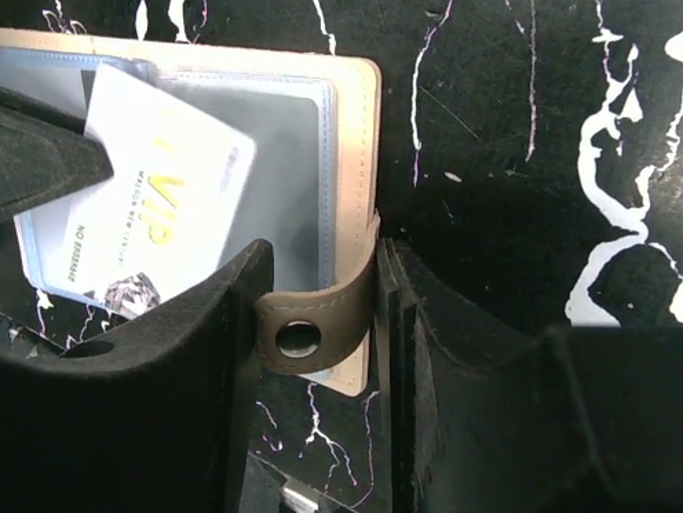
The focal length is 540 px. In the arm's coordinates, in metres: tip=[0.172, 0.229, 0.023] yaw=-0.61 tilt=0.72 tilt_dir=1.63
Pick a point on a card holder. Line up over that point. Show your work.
Card holder: pixel (333, 313)
Spot straight below the gripper: (326, 245)
Error right in the picture ≈ 0.018 m
Error up in the picture ≈ -0.001 m
Picture right, in the arm's axes = (cos(yaw), sin(yaw)) = (cos(-0.61), sin(-0.61)) = (0.820, -0.573)
Picture up, in the arm's axes = (-sin(yaw), cos(yaw)) = (0.573, 0.820)
Move = error right · picture right + error up · picture up = 0.018 · (0.820, -0.573) + (-0.001) · (0.573, 0.820) = (0.014, -0.011) m
New position = tip + move = (0.172, 0.229) + (0.014, -0.011) = (0.186, 0.218) m
Distance to move = √(0.014² + (-0.011)²) = 0.018 m
Already lined up (within 0.02 m)? 0.018 < 0.02, so yes
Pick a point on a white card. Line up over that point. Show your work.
White card: pixel (148, 230)
Spot straight below the gripper: (326, 245)
Error right in the picture ≈ -0.064 m
Error up in the picture ≈ -0.007 m, after correcting for the viewing angle (in raw pixels, the point is above the landing spot)
Picture right, in the arm's axes = (cos(yaw), sin(yaw)) = (cos(-0.61), sin(-0.61)) = (0.820, -0.573)
Picture up, in the arm's axes = (-sin(yaw), cos(yaw)) = (0.573, 0.820)
Move = error right · picture right + error up · picture up = -0.064 · (0.820, -0.573) + (-0.007) · (0.573, 0.820) = (-0.056, 0.031) m
New position = tip + move = (0.172, 0.229) + (-0.056, 0.031) = (0.116, 0.260) m
Distance to move = √((-0.056)² + 0.031²) = 0.064 m
Already lined up (within 0.02 m)? 0.064 ≥ 0.02, so no
